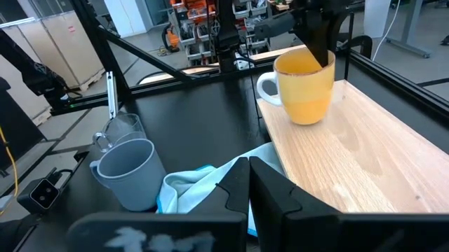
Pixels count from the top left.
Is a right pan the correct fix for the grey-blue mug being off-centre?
no
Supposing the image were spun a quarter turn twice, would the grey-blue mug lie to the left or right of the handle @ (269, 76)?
right
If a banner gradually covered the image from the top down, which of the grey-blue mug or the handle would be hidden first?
the handle
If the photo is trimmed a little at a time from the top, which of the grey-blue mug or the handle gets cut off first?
the handle
